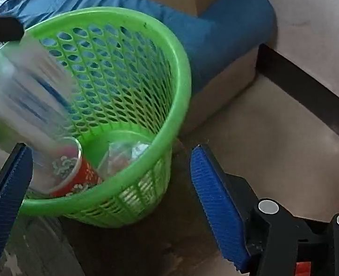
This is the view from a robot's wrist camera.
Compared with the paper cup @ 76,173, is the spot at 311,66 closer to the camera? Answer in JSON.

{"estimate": false}

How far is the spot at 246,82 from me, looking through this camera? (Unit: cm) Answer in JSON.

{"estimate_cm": 96.6}

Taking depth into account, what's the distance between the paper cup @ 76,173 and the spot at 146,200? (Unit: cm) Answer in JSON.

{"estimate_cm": 9.4}

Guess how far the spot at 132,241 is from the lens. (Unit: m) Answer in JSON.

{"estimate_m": 0.430}

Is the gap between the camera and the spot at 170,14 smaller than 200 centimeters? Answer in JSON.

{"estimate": true}

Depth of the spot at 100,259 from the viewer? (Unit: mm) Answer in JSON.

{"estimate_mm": 418}

